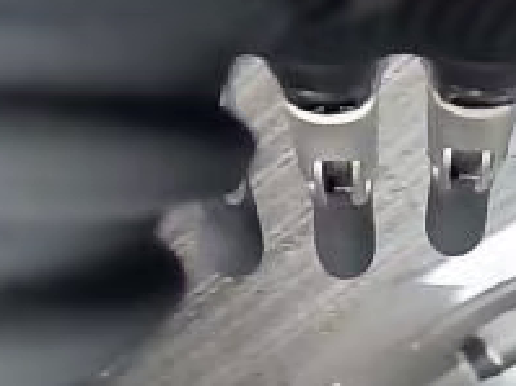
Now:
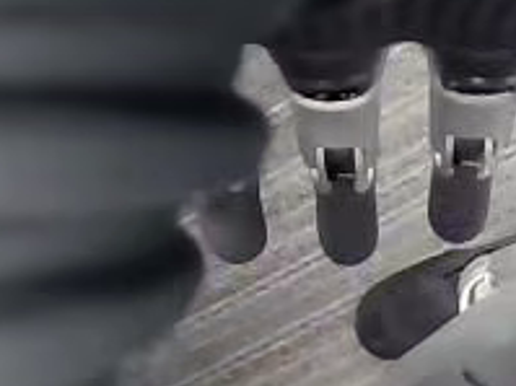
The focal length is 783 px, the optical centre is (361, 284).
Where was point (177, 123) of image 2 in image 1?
on the gripper
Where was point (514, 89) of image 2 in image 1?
on the gripper
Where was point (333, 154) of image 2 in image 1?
on the gripper
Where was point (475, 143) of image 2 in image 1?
on the gripper
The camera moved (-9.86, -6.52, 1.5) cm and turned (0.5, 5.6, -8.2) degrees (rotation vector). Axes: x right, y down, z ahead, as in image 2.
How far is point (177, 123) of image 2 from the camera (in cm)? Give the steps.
Match in image 1: it moves with the camera, so can't triangulate
Estimated depth ≈ 5.8 cm
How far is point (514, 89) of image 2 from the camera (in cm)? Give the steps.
Match in image 1: it moves with the camera, so can't triangulate
Estimated depth ≈ 14.9 cm
